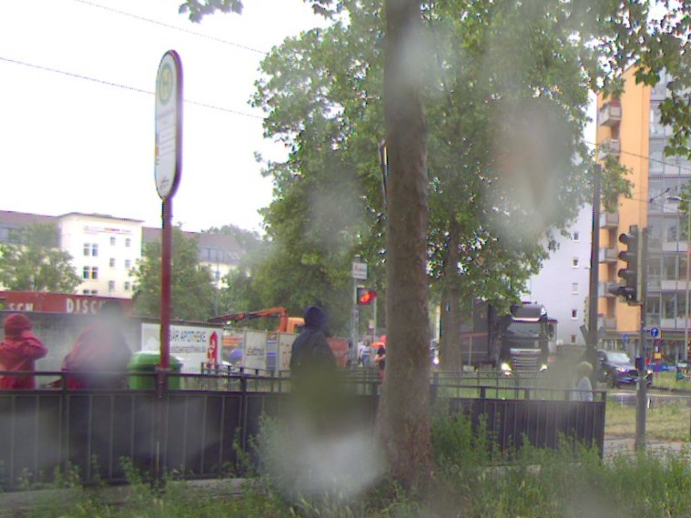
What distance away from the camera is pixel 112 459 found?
6256 millimetres

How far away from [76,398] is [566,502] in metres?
4.02

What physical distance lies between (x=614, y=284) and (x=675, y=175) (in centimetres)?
5486

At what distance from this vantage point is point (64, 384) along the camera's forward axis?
7.34 meters

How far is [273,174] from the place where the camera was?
27.9 m

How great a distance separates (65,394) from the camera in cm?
736

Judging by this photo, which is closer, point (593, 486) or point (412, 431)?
point (412, 431)

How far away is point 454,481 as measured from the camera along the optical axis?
22.7 ft

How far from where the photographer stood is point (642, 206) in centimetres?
6478

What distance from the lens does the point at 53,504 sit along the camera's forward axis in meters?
6.54

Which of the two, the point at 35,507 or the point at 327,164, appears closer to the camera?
the point at 35,507

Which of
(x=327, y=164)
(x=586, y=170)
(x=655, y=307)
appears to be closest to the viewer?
(x=327, y=164)

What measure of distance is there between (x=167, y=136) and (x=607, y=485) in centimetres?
480

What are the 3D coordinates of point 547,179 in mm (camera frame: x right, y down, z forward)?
(7071, -2692, 30994)

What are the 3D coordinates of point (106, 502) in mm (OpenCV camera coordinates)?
(-1510, 1522, 6066)

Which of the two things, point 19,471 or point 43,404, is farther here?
point 43,404

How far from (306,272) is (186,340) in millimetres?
33639

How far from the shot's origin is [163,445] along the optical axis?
7.70 meters

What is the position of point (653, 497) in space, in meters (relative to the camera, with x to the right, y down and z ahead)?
(2.69, 2.00, 7.42)

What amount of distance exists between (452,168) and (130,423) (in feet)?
65.2

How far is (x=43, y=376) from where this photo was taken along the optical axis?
8.49 meters

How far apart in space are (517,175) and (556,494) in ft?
67.7

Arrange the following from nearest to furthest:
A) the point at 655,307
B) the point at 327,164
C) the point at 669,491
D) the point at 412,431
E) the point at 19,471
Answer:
the point at 19,471 → the point at 412,431 → the point at 669,491 → the point at 327,164 → the point at 655,307
